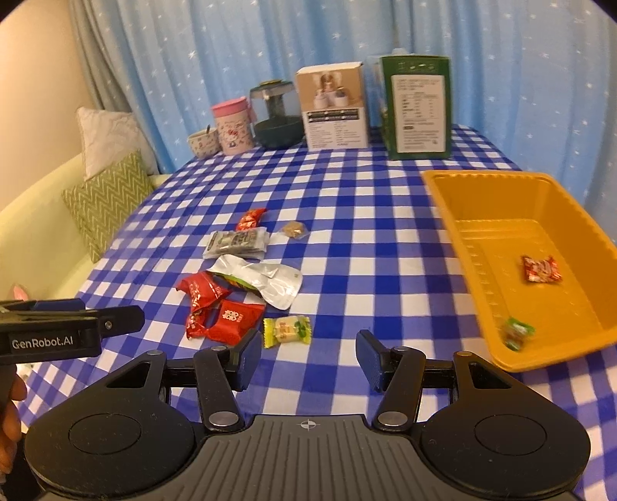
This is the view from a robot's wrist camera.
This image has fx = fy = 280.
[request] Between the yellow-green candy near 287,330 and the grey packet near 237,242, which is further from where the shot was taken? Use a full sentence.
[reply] Of the grey packet near 237,242 and the yellow-green candy near 287,330, the more distant from the viewpoint is the grey packet.
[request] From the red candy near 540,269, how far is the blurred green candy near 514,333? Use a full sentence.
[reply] Taking depth into account, the red candy near 540,269 and the blurred green candy near 514,333 are 100 millimetres apart.
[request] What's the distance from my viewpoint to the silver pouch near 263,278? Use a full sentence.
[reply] Seen from the camera, the silver pouch near 263,278 lies at a depth of 309 millimetres.
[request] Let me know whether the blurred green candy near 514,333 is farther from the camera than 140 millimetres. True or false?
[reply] True
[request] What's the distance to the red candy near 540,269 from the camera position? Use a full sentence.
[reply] The red candy near 540,269 is at a depth of 243 millimetres.
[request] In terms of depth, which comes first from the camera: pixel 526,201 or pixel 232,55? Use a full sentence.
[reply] Of pixel 526,201 and pixel 232,55, nearest the camera position is pixel 526,201.
